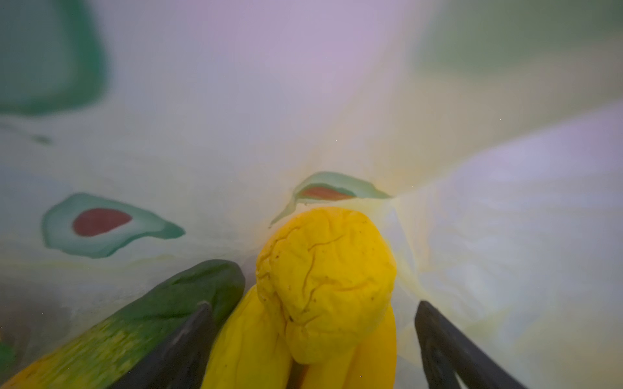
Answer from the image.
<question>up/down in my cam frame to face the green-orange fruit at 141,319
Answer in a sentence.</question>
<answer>To be aimed dead at the green-orange fruit at 141,319, I should move in my camera view down.</answer>
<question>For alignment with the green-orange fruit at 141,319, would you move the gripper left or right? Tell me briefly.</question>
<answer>The green-orange fruit at 141,319 lies to the gripper's left.</answer>
